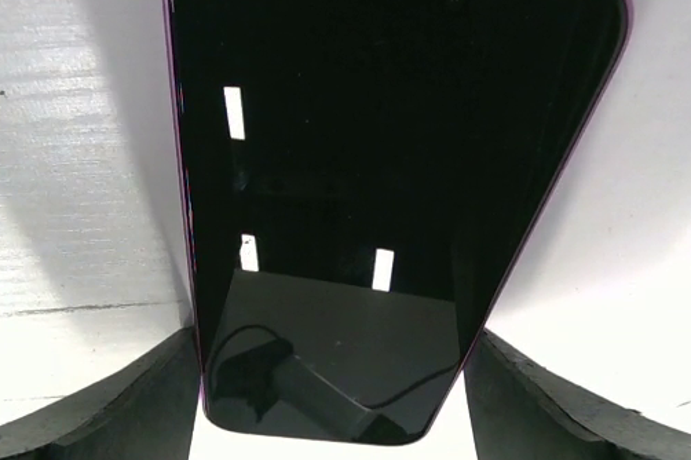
### How far across, left or right, is the phone from the jaws?
Right by 9 millimeters

### Guess how far the phone is from the lens.
Options: 90 millimeters | 55 millimeters
90 millimeters

